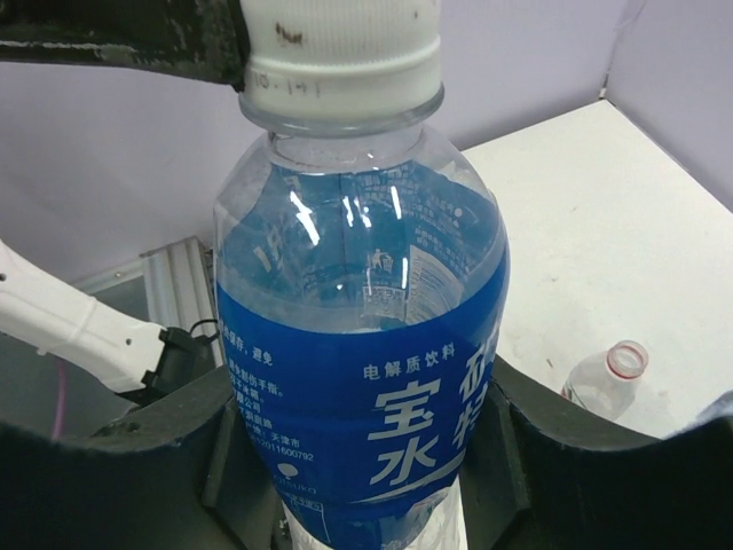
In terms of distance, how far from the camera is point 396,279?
76mm

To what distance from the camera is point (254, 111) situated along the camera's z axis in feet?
0.24

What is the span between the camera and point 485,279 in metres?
0.08

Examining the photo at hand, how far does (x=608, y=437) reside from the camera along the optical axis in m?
0.07

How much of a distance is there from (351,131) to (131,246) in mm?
785

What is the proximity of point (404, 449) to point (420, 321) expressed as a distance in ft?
0.09

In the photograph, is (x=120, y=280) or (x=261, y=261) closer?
(x=261, y=261)

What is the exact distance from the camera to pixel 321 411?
8.1cm

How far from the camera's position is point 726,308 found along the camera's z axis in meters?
0.61

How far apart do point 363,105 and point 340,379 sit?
0.04 m

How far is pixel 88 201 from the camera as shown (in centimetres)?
68.6

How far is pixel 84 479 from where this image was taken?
46mm

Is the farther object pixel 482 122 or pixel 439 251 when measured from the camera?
pixel 482 122

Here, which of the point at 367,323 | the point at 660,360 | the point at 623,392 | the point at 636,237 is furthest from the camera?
the point at 636,237

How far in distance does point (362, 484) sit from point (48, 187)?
710 millimetres

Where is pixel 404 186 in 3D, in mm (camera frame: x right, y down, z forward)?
(6, -14, 78)

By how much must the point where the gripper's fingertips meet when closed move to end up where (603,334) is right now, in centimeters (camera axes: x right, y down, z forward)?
(29.7, 5.6, 46.5)

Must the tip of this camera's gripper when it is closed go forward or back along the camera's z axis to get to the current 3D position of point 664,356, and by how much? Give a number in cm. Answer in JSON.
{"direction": "forward", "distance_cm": 43.6}

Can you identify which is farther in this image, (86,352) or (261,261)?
(86,352)

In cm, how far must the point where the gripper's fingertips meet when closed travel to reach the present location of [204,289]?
64.0

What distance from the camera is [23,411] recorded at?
2.189 feet

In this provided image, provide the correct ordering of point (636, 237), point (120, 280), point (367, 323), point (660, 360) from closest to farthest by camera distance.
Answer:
point (367, 323) < point (660, 360) < point (636, 237) < point (120, 280)

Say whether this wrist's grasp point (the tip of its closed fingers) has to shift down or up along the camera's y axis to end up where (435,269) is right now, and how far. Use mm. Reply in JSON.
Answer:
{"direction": "up", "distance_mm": 19}

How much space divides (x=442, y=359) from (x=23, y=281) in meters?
0.46

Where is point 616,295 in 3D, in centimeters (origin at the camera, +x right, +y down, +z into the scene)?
(33.0, 2.6, 64.3)

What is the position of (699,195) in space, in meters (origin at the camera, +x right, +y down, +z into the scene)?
(0.491, -0.117, 0.713)
